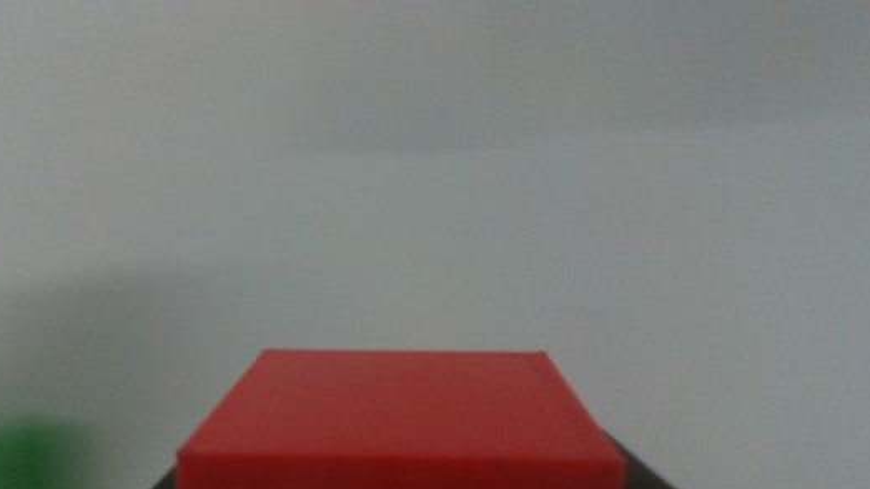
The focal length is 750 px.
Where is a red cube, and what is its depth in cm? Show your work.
Pixel: (400, 474)
Endpoints: (177, 474), (622, 474)
Size in the image = 622 - 177 = 445 px
Actual size: about 5.7 cm
Depth = focal length * actual size / size in the image = 750 * 5.7 / 445 = 9.6 cm
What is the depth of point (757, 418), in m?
0.230
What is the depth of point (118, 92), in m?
0.229
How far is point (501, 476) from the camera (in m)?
0.095
